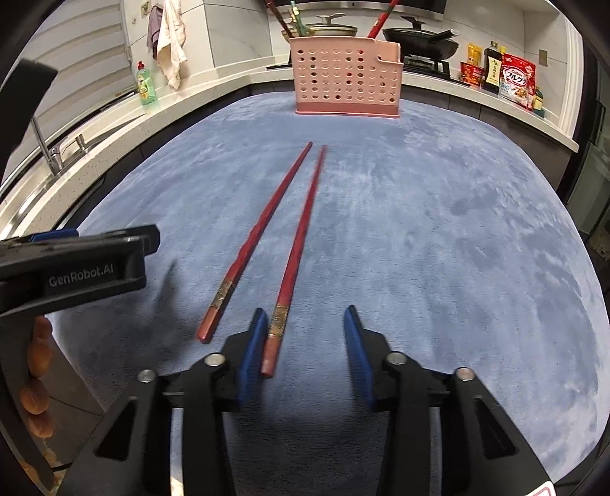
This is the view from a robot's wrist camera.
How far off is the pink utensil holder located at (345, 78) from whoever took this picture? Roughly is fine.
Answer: The pink utensil holder located at (345, 78) lies at roughly 0.30m from the camera.
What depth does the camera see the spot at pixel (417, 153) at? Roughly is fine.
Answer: Looking through the camera, the spot at pixel (417, 153) is about 0.25m away.
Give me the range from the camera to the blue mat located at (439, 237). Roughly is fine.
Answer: The distance between the lens and the blue mat located at (439, 237) is 0.16m.
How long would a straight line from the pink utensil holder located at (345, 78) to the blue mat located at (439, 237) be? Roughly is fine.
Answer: In the real scene, the pink utensil holder located at (345, 78) and the blue mat located at (439, 237) are separated by 0.31m, point to point.
